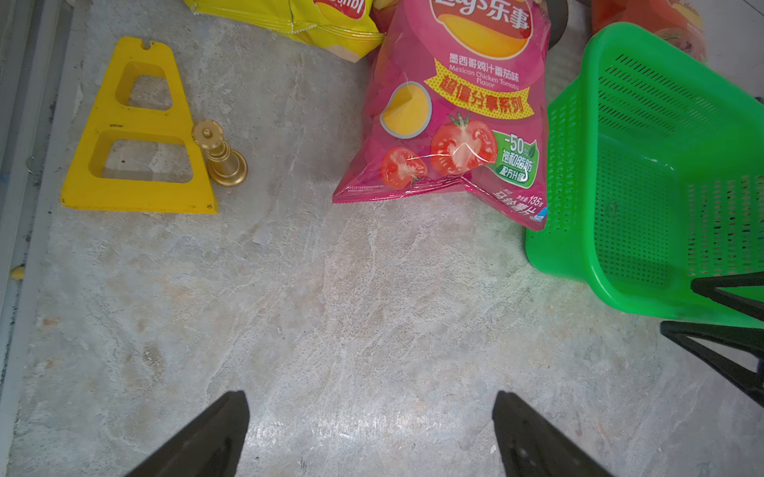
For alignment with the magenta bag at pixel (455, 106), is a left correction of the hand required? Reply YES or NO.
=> NO
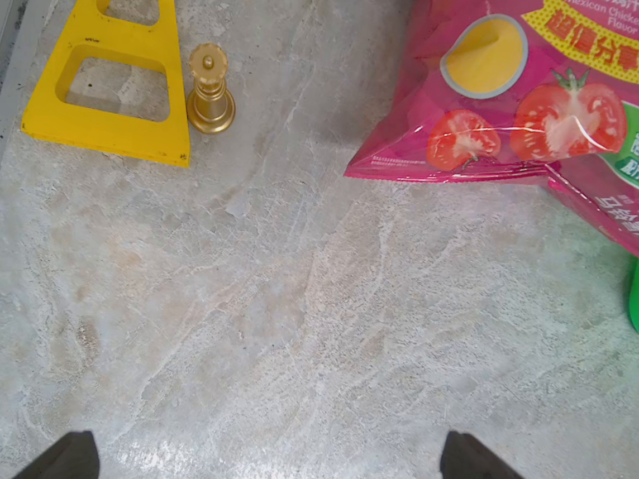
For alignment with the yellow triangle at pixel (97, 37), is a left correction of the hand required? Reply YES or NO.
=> YES
